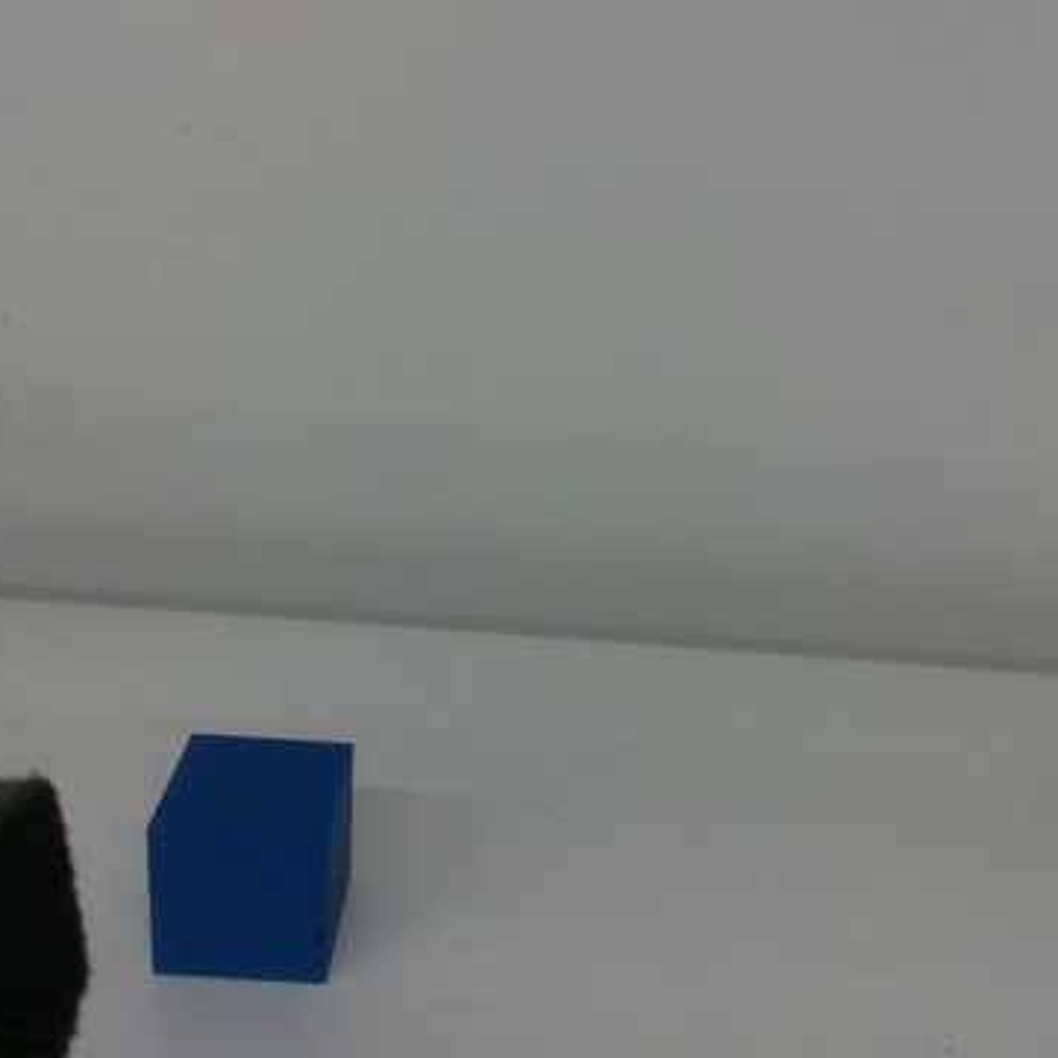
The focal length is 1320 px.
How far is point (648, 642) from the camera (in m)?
0.67
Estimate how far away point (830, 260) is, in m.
0.60
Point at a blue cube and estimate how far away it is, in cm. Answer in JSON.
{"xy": [254, 821], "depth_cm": 37.1}
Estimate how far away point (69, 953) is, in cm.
12.0
